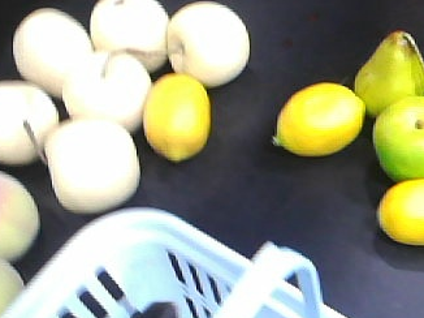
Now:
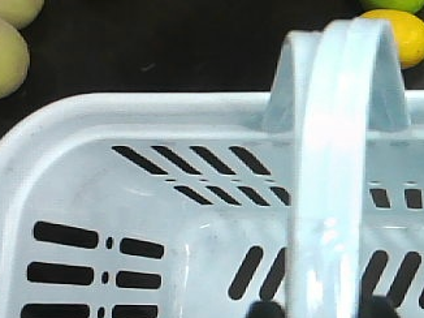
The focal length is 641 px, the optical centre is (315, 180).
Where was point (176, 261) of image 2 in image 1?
out of view
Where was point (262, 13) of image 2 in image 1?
[279, 199]
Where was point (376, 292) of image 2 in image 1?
out of view
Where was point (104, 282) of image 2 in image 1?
out of view
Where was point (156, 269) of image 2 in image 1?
out of view
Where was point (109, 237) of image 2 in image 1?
out of view
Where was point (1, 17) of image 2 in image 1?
out of view
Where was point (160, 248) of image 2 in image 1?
out of view
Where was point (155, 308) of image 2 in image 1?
out of view
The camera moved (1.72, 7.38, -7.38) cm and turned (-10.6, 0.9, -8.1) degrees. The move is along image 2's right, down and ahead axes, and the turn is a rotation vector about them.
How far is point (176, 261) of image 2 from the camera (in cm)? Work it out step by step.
Match in image 1: out of view, so can't triangulate
Depth by eye: about 35.1 cm
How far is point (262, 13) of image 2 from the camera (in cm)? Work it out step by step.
Match in image 1: (279, 199)
Lens distortion: small
With the camera's turn undone = (279, 199) rotated by (10.6, -0.9, 8.1) degrees = (274, 74)
Parallax in y = 74 - 13 = 61 px
Pixels from centre = 74 - 180 = -106 px
Depth = (focal length * move down - pixels from centre * move ahead) / parallax = (641 * 7.38 - (-106) * (-7.38)) / 61 = (4730.58 - 782.28) / 61 = 3948.3 / 61 = 64.7 cm
